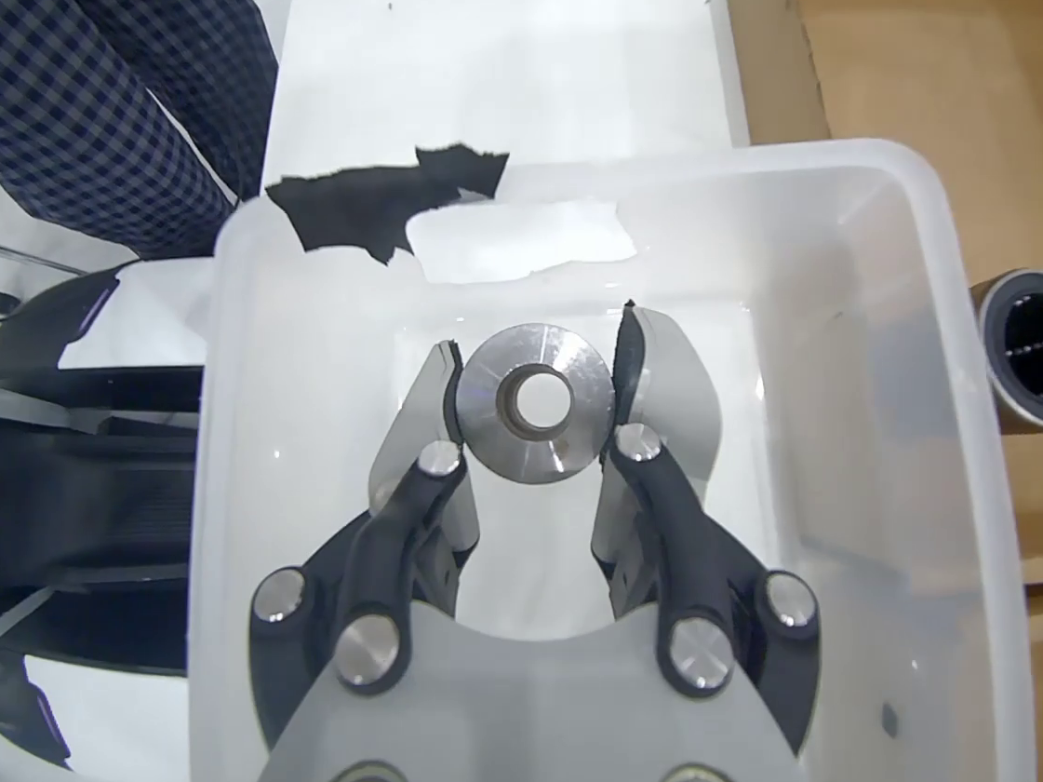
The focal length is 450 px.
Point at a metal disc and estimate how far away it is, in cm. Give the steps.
Position in the image: (569, 439)
Edges: (535, 323), (535, 485)
Size in the image = 485 − 323 = 162 px
Actual size ≈ 3.9 cm
Depth = focal length × actual size ÷ size in the image = 450 × 3.9 ÷ 162 = 10.8 cm
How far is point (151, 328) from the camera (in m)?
0.48
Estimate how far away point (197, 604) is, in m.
0.10
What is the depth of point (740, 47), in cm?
22.1
